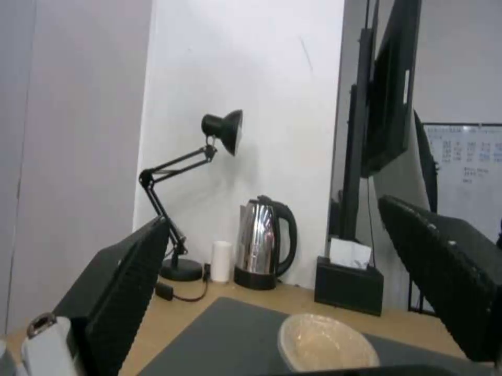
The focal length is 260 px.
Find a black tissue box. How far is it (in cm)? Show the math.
Location: (342, 286)
Edge pixels: (315, 279), (382, 292)
Apparent size = sqrt((382 - 315)^2 + (292 - 279)^2) = 68 px
True size ≈ 19.5 cm
Depth = focal length * true size / apparent size = 260 * 19.5 / 68 = 74.6 cm
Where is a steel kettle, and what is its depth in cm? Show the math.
Location: (259, 268)
Edge pixels: (237, 238), (295, 249)
Apparent size = sqrt((295 - 237)^2 + (249 - 238)^2) = 59 px
True size ≈ 19.9 cm
Depth = focal length * true size / apparent size = 260 * 19.9 / 59 = 87.7 cm
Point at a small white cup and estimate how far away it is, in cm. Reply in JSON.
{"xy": [222, 248], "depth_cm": 82.1}
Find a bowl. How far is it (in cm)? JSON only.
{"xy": [316, 342], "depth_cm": 45.5}
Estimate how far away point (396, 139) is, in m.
0.805
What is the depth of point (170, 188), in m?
1.108
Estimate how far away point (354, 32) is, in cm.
291.3
